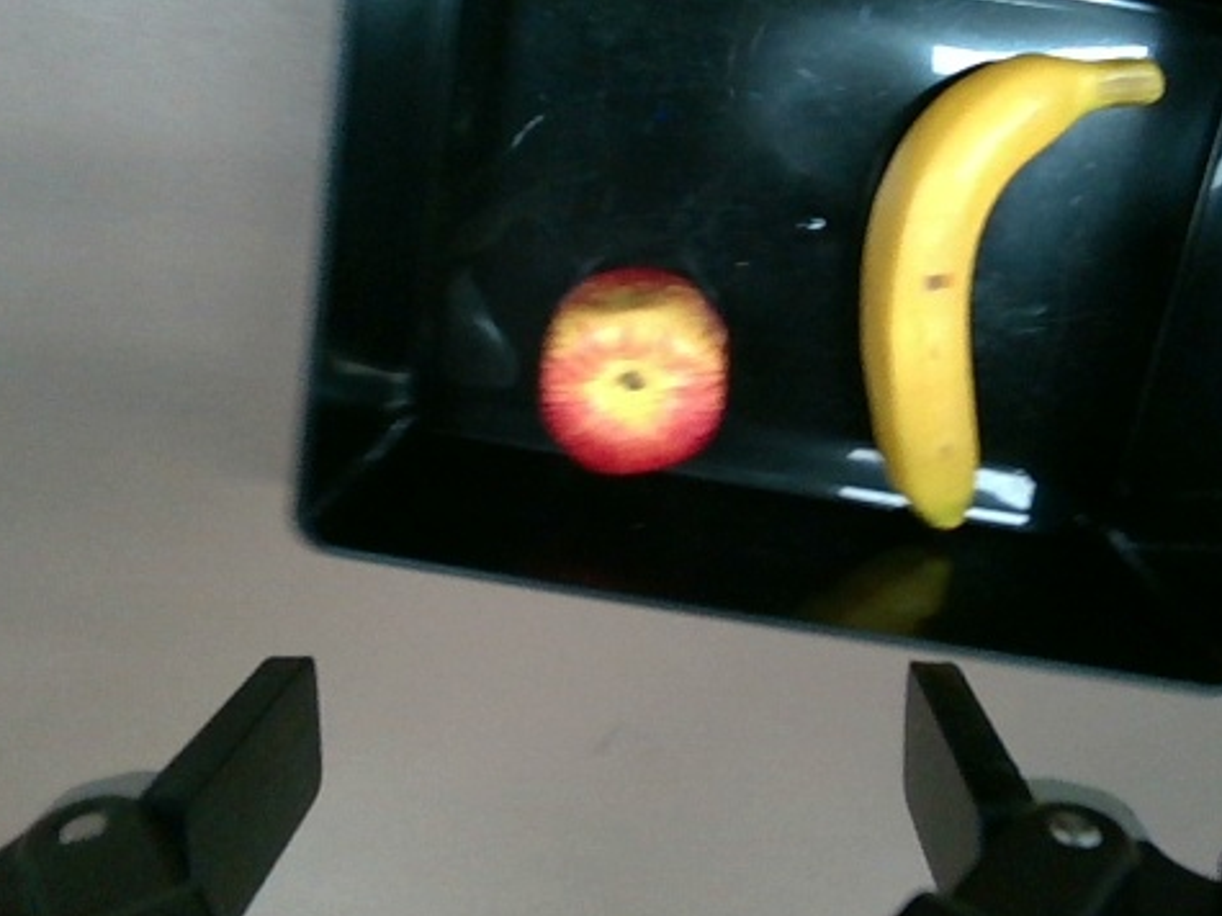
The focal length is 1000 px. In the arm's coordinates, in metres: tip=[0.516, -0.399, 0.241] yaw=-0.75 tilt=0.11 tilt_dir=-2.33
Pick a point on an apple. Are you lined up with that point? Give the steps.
Apple: at (634, 351)
Spot straight below the gripper: (644, 415)
Offset right in the picture ≈ -0.003 m
Offset up in the picture ≈ 0.023 m
Picture right, in the arm's axes = (cos(yaw), sin(yaw)) = (cos(-0.75), sin(-0.75)) = (0.732, -0.682)
Picture up, in the arm's axes = (-sin(yaw), cos(yaw)) = (0.682, 0.732)
Move = offset right · picture right + offset up · picture up = -0.003 · (0.732, -0.682) + 0.023 · (0.682, 0.732) = (0.013, 0.019) m
New position = tip + move = (0.516, -0.399) + (0.013, 0.019) = (0.529, -0.380) m
Distance to move = √(0.013² + 0.019²) = 0.023 m
Lined up (within 0.02 m)? 0.023 ≥ 0.02, so no
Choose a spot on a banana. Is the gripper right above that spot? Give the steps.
Banana: at (1007, 109)
Spot straight below the gripper: (644, 415)
Offset right in the picture ≈ 0.127 m
Offset up in the picture ≈ 0.100 m
Picture right, in the arm's axes = (cos(yaw), sin(yaw)) = (cos(-0.75), sin(-0.75)) = (0.732, -0.682)
Picture up, in the arm's axes = (-sin(yaw), cos(yaw)) = (0.682, 0.732)
Move = offset right · picture right + offset up · picture up = 0.127 · (0.732, -0.682) + 0.100 · (0.682, 0.732) = (0.161, -0.013) m
New position = tip + move = (0.516, -0.399) + (0.161, -0.013) = (0.677, -0.412) m
Distance to move = √(0.161² + (-0.013)²) = 0.162 m
Lined up (within 0.02 m)? 0.162 ≥ 0.02, so no
